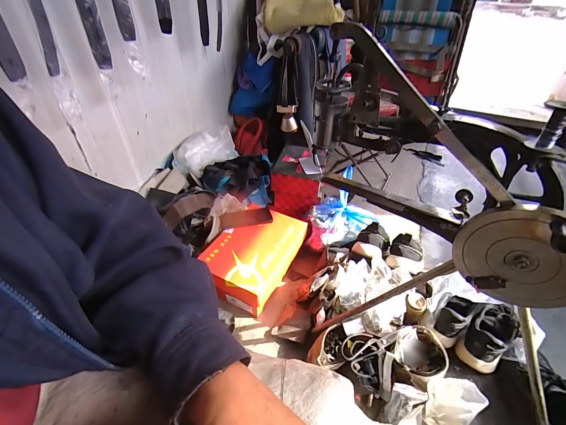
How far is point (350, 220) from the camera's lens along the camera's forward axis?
2.929ft

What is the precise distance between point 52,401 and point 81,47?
64.7 centimetres

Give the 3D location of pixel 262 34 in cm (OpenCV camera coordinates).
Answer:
(-7.7, -67.1, 108.1)

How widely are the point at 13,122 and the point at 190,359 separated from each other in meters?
0.230

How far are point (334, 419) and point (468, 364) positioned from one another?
557mm

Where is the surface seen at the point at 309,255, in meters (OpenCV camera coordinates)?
(0.082, 0.134, 0.896)

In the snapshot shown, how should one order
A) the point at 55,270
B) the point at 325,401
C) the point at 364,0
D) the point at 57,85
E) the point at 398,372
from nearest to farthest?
1. the point at 55,270
2. the point at 325,401
3. the point at 57,85
4. the point at 398,372
5. the point at 364,0

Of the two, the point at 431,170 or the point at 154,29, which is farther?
the point at 431,170

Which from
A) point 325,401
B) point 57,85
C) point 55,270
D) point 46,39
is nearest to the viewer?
point 55,270

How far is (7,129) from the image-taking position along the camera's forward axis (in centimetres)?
21.6

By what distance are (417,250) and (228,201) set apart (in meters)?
0.541

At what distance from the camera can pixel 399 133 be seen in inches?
16.85

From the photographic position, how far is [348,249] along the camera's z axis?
0.806 m

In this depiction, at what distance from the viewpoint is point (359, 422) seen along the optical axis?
0.292m

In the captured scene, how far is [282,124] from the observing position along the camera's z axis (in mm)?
1068

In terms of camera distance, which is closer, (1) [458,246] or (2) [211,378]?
(2) [211,378]

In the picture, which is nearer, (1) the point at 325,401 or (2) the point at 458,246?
(1) the point at 325,401

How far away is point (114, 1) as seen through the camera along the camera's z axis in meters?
0.586

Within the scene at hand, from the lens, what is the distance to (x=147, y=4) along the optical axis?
0.686 metres

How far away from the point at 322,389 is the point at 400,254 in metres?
0.530

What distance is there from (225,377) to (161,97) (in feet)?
2.780

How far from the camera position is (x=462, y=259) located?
0.447 m

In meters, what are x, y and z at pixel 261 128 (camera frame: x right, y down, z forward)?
(-0.087, -0.332, 1.138)
